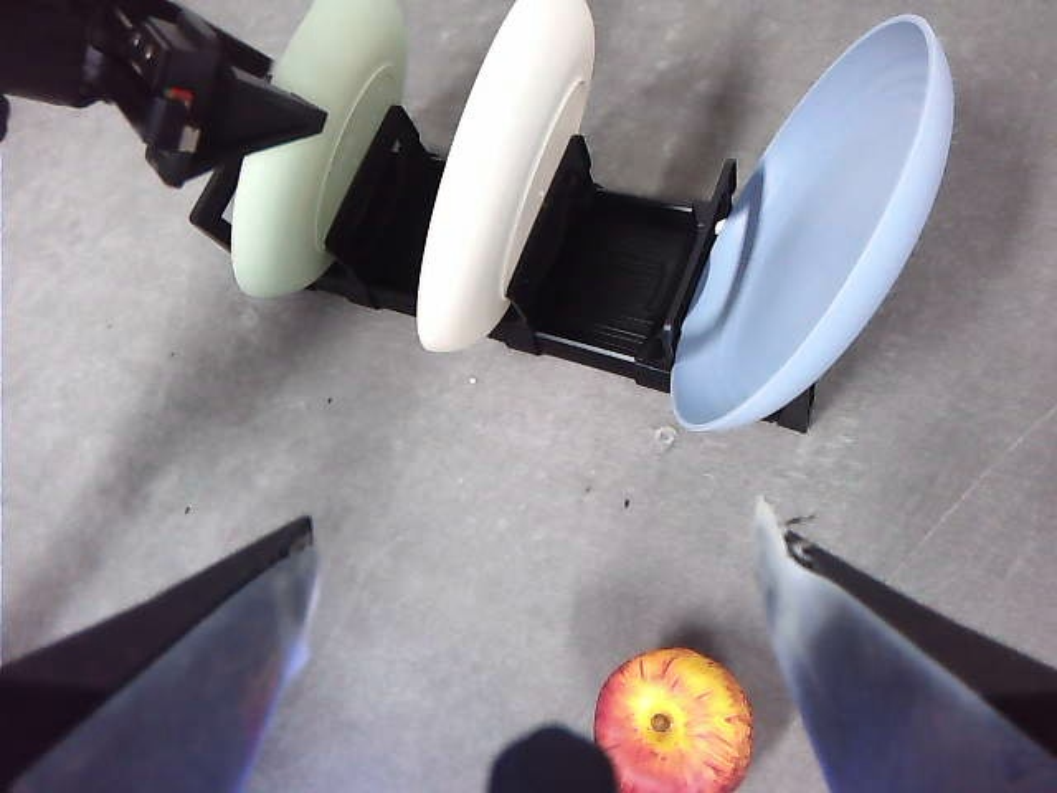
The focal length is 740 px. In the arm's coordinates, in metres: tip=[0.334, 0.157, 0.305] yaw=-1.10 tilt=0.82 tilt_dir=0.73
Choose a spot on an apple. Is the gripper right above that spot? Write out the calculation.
Apple: at (676, 721)
Where the gripper would land: (670, 653)
Gap right in the image ≈ 0.001 m
Gap up in the image ≈ -0.027 m
Image right, in the arm's axes = (cos(yaw), sin(yaw)) = (cos(-1.10), sin(-1.10)) = (0.454, -0.891)
Image up, in the arm's axes = (-sin(yaw), cos(yaw)) = (0.891, 0.454)
Move = gap right × image right + gap up × image up = 0.001 × (0.454, -0.891) + (-0.027) × (0.891, 0.454) = (-0.024, -0.013) m
Target = tip + move = (0.334, 0.157) + (-0.024, -0.013) = (0.310, 0.144) m
Length of the move = √((-0.024)² + (-0.013)²) = 0.027 m
Lined up (within 0.02 m)? 0.027 ≥ 0.02, so no
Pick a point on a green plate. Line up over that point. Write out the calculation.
Green plate: at (316, 149)
Where the gripper would land: (670, 653)
Gap right in the image ≈ -0.161 m
Gap up in the image ≈ 0.247 m
Image right, in the arm's axes = (cos(yaw), sin(yaw)) = (cos(-1.10), sin(-1.10)) = (0.454, -0.891)
Image up, in the arm's axes = (-sin(yaw), cos(yaw)) = (0.891, 0.454)
Move = gap right × image right + gap up × image up = -0.161 × (0.454, -0.891) + 0.247 × (0.891, 0.454) = (0.147, 0.256) m
Target = tip + move = (0.334, 0.157) + (0.147, 0.256) = (0.481, 0.413) m
Length of the move = √(0.147² + 0.256²) = 0.295 m
Lined up to begin with (within 0.02 m)? 0.295 ≥ 0.02, so no
